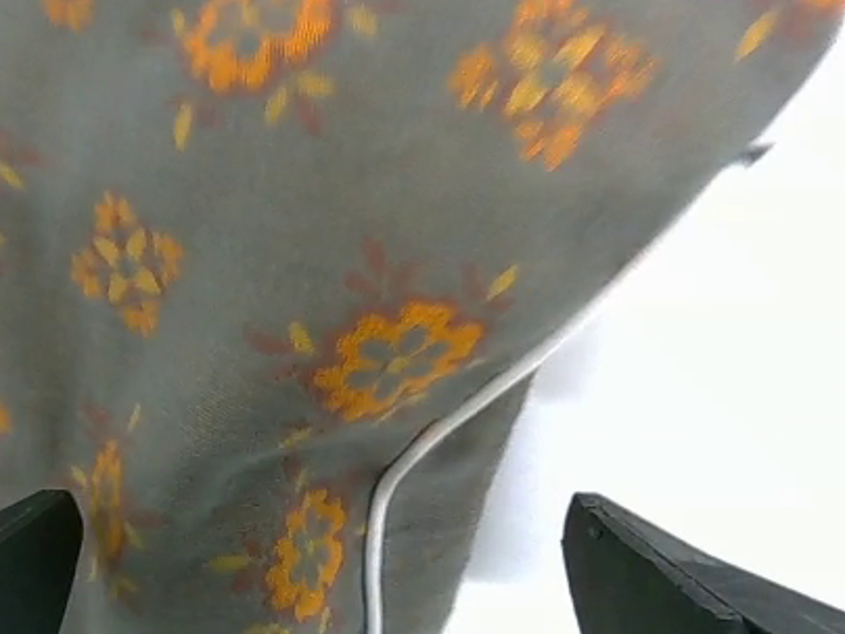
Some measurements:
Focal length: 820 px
gripper tip distance to the pillow at [197, 260]	48 millimetres
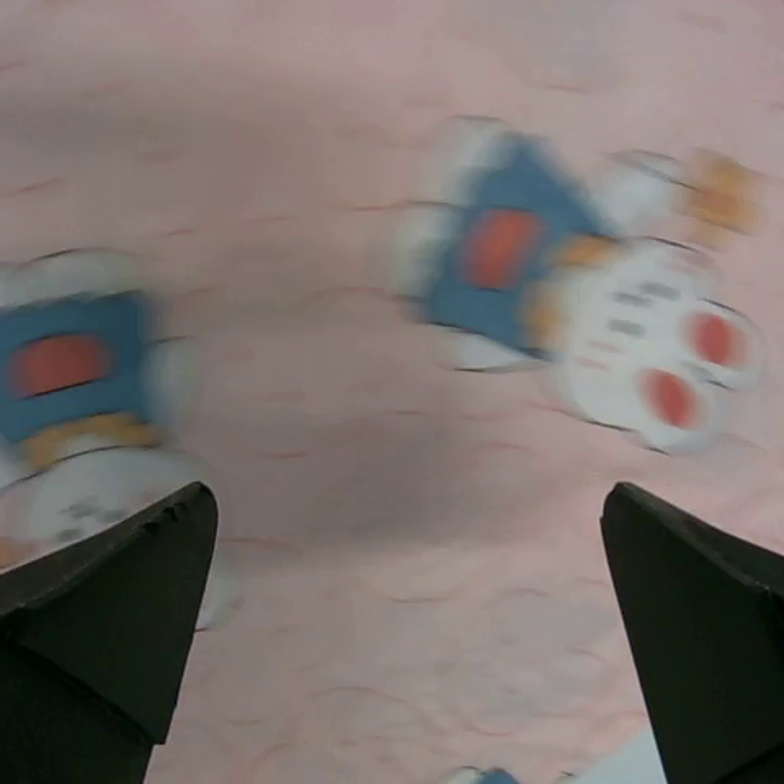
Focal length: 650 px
gripper tip distance to the blurred pillowcase at [378, 492]	70 millimetres
